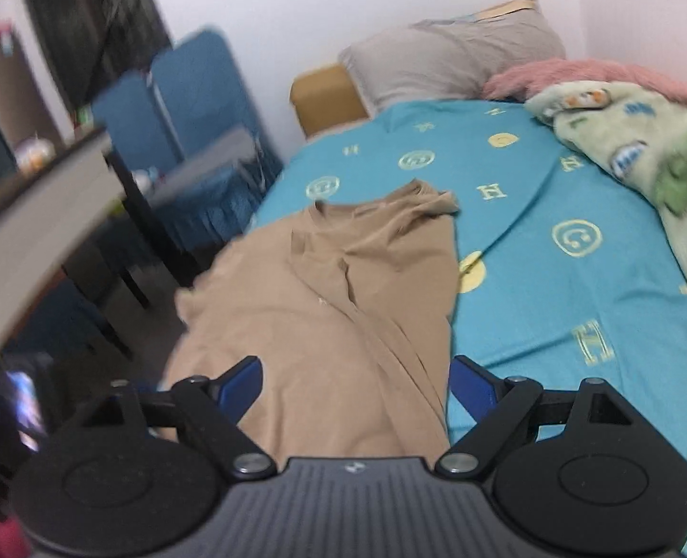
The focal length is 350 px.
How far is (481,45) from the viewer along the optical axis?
81.3 centimetres

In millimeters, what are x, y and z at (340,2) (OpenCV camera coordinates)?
(-21, -942, 944)

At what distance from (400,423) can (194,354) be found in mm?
312

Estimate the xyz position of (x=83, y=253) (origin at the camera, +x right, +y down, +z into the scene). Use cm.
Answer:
(-136.1, -13.0, 149.1)

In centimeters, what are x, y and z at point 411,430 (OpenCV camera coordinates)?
(5.5, 12.6, 27.4)

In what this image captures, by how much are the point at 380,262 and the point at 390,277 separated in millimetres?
33

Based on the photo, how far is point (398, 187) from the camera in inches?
24.74

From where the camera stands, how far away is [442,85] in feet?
2.88

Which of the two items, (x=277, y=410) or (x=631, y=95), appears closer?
(x=277, y=410)

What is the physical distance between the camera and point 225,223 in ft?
3.74

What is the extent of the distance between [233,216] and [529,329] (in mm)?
998

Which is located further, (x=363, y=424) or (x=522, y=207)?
(x=522, y=207)

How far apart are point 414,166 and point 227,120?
3.070 ft

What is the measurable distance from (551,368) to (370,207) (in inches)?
15.53

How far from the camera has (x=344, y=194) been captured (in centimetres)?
67.8

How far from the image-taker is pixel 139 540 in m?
0.03

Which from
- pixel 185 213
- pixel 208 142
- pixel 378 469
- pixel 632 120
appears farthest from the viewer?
pixel 208 142

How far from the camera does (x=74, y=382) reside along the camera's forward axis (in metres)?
1.24

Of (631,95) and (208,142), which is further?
(208,142)

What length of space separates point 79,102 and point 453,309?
210.0cm

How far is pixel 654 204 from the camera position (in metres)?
0.36

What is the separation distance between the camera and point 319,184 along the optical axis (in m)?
0.76

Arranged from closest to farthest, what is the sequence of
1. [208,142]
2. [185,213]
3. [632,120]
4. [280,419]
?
[280,419] < [632,120] < [185,213] < [208,142]
